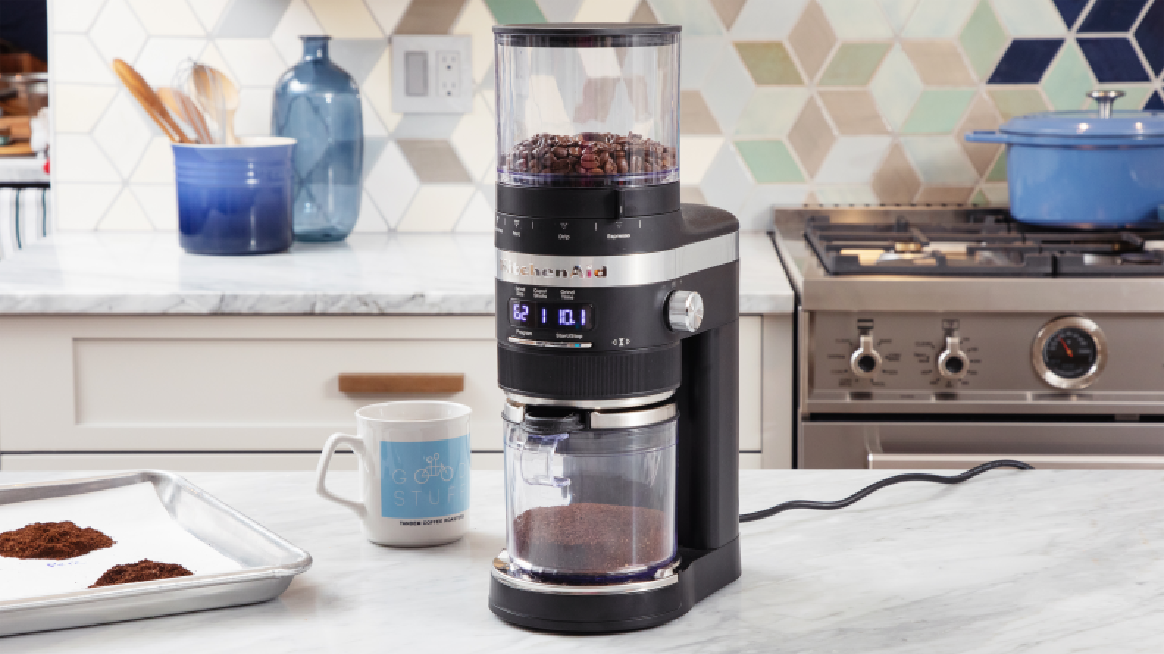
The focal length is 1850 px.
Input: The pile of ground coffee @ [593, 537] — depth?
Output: Approximately 1.17m.
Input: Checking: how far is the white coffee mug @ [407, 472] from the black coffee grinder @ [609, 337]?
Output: About 0.23m.
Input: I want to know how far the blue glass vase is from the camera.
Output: Estimated at 2.50m.
